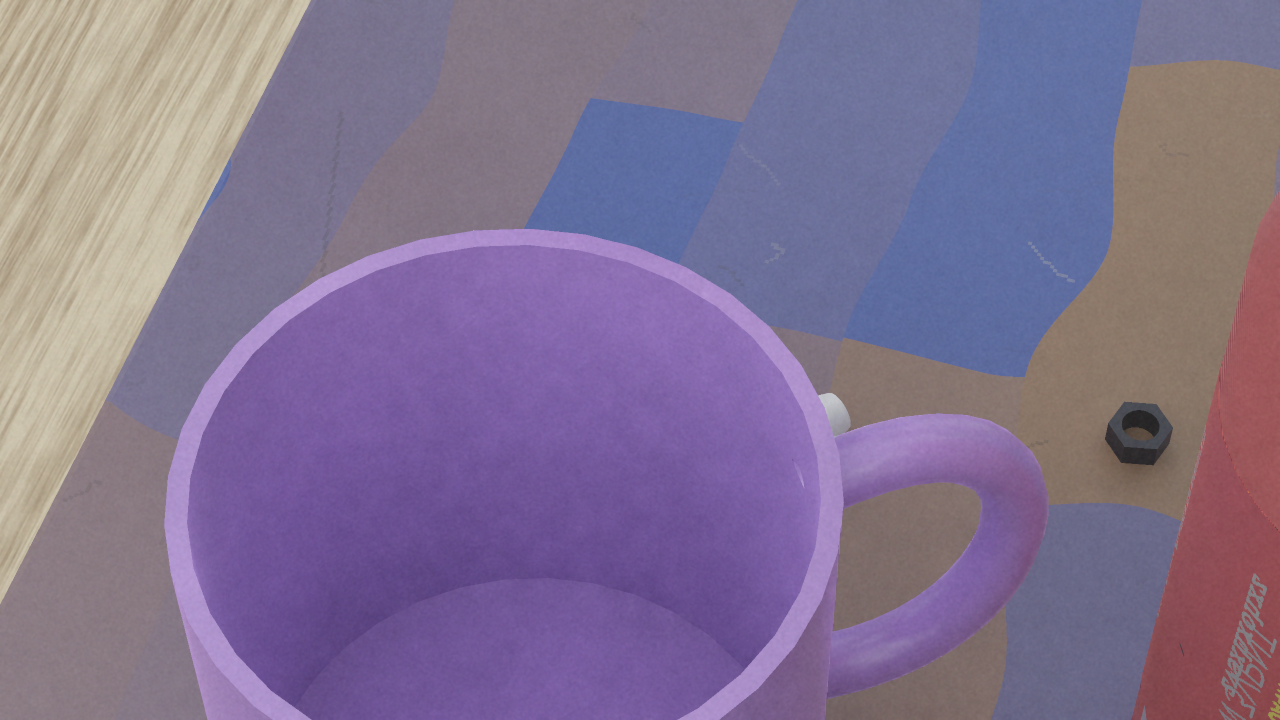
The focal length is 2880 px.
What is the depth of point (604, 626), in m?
0.472
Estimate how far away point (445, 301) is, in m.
0.417
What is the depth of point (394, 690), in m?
0.465
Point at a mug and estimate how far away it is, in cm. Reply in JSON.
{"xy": [551, 501], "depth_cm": 46.0}
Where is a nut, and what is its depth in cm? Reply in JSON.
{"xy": [1142, 420], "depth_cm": 49.9}
